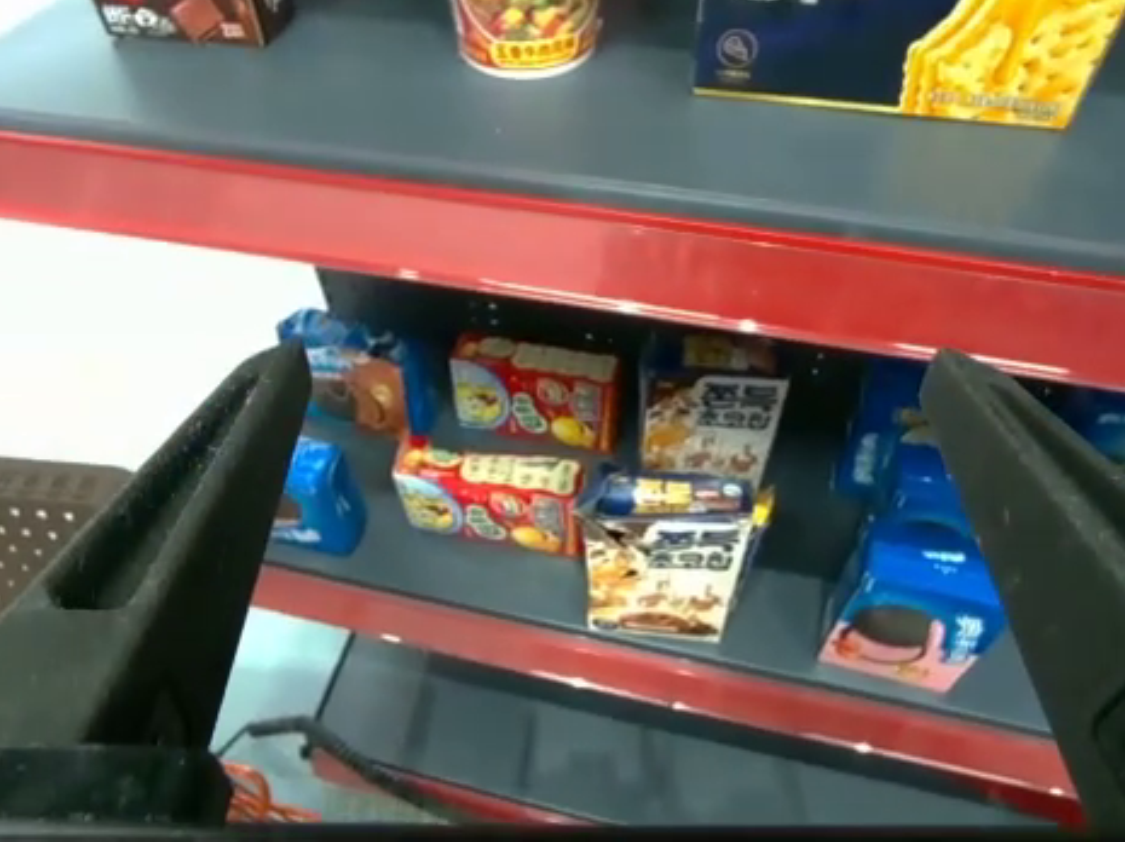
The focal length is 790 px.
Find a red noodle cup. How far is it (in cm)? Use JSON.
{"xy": [523, 10], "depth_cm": 33.5}
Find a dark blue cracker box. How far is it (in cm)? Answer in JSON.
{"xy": [320, 516], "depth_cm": 61.1}
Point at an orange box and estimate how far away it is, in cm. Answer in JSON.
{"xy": [497, 499], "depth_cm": 60.4}
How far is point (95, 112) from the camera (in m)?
0.343
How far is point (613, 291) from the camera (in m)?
0.313
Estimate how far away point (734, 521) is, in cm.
49.7
